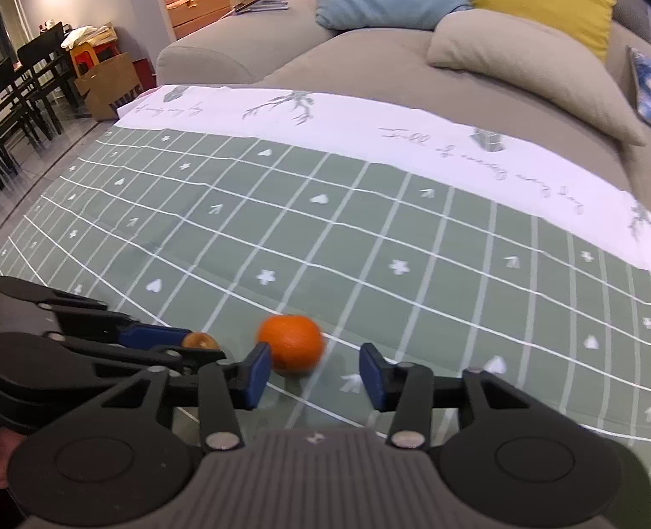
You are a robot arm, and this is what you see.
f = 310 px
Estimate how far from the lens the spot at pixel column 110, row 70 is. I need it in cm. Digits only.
119.5
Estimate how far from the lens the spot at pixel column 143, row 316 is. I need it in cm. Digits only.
23.9
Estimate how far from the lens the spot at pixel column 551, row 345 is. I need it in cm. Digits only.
19.8
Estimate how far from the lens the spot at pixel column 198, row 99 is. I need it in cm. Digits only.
48.3
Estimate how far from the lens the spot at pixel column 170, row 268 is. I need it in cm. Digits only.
26.6
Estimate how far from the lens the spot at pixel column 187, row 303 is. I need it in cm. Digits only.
24.4
